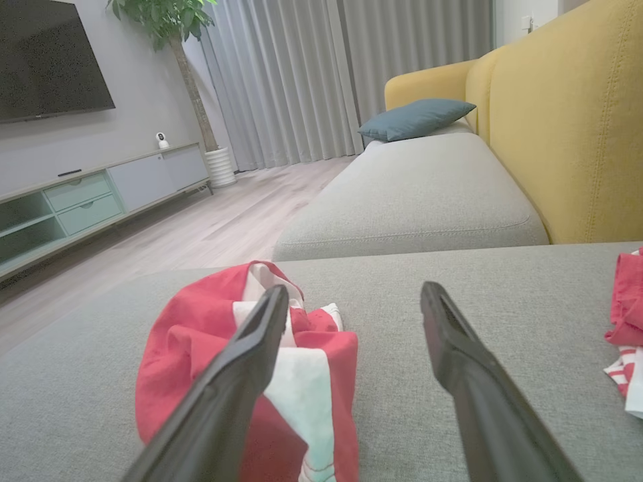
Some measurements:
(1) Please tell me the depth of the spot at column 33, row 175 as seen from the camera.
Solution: About 2.237 m.
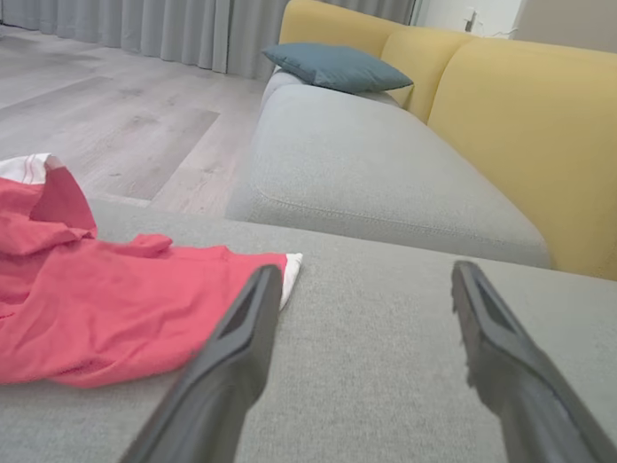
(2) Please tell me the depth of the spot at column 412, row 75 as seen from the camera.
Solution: About 1.895 m.
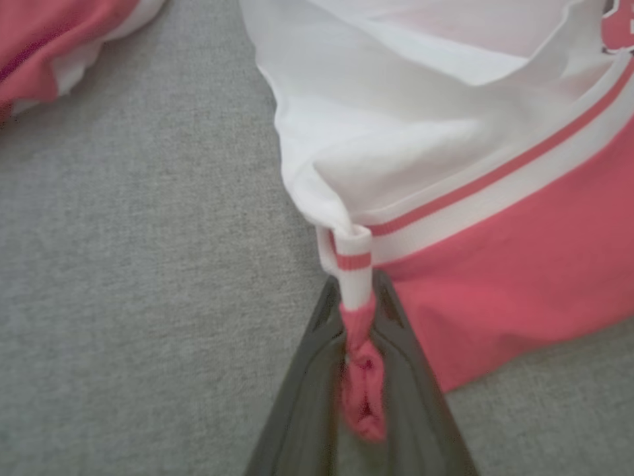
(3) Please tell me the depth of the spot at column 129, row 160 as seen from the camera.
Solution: About 0.120 m.
